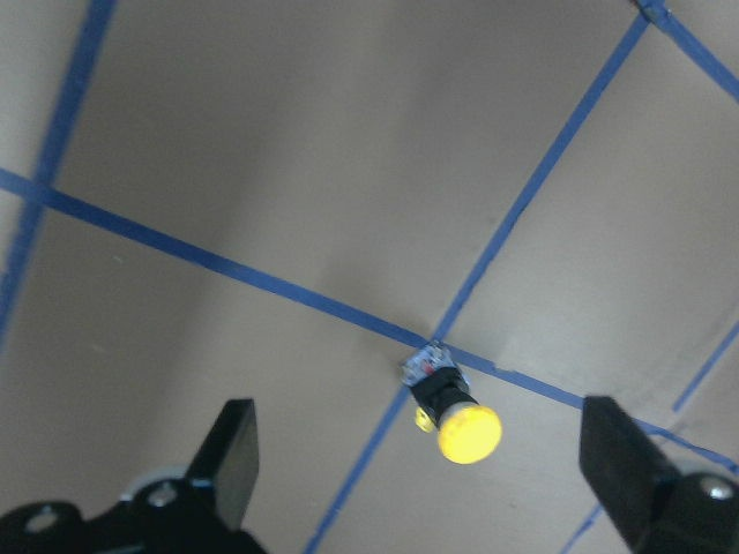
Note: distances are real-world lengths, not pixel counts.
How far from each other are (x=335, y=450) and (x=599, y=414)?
27.9 cm

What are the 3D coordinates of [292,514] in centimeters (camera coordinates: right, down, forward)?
(-6.3, 17.5, 39.6)

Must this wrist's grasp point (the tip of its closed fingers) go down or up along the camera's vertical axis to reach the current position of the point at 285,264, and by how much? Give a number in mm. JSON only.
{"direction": "up", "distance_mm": 45}

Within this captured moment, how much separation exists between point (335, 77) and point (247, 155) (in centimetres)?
6.0

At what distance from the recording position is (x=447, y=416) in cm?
30.7

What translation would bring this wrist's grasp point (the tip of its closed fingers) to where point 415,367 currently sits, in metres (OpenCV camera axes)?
(0.012, 0.022, 0.195)

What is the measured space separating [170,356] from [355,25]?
0.691 ft

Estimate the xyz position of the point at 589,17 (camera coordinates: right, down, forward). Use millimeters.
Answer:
(115, -141, 295)

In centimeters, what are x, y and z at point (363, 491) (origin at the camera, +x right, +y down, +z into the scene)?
(-1.2, 16.2, 40.4)

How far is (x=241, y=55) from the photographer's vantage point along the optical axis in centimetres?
26.0

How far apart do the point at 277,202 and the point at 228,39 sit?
0.275 feet

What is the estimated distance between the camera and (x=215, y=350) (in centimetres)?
32.4

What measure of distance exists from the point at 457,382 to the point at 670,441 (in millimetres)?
267

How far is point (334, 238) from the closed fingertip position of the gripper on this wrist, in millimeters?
170

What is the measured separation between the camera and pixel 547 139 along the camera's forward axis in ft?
1.053

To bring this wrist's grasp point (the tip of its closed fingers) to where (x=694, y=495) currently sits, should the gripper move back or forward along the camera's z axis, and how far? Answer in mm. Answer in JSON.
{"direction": "back", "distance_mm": 64}

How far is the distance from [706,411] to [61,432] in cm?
49.9

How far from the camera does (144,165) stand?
0.271 meters

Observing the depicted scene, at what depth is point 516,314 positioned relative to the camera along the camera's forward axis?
37.1 cm

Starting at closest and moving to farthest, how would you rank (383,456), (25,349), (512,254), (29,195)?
1. (29,195)
2. (25,349)
3. (512,254)
4. (383,456)

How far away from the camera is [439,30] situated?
0.278 metres

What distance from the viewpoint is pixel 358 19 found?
266 millimetres

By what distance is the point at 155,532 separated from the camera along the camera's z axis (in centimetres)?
8.8

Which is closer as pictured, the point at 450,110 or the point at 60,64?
the point at 60,64

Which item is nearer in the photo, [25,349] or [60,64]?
[60,64]

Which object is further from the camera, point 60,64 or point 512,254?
point 512,254

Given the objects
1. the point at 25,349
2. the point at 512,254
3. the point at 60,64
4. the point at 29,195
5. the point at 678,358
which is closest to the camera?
the point at 60,64
